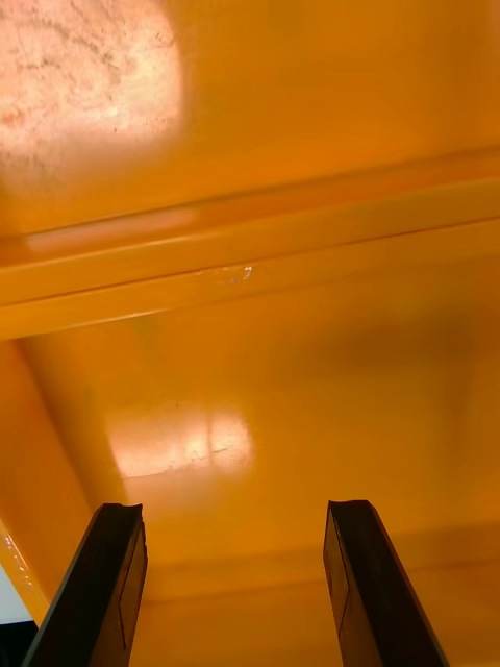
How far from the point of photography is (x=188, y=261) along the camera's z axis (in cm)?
16.0

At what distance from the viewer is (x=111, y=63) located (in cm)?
19.0

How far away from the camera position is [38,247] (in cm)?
19.0

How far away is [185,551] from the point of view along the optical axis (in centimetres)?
31.4

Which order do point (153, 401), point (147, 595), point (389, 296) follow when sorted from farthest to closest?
point (147, 595)
point (153, 401)
point (389, 296)

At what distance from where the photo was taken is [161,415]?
26.5 cm

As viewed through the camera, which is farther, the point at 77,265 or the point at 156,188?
the point at 156,188

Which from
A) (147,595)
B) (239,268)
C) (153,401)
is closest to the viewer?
(239,268)

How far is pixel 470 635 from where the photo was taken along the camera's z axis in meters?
0.28

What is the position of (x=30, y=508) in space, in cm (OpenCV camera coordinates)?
(-12.3, 10.9, 23.9)

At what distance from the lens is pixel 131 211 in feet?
0.71

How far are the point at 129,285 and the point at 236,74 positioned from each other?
114mm

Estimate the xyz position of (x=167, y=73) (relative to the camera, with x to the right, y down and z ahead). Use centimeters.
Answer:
(-3.4, -11.8, 19.1)

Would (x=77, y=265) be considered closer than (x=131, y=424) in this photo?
Yes

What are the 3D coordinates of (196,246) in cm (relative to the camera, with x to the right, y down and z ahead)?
(-1.7, -3.0, 15.8)

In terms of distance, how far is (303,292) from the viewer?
232 millimetres

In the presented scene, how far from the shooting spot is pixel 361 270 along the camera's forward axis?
160 mm

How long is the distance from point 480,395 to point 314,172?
17.6 cm

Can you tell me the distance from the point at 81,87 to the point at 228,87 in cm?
7.0

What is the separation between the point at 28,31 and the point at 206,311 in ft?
0.52

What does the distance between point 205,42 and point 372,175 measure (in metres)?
0.10

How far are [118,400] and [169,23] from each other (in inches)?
8.11

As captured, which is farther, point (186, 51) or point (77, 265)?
point (186, 51)
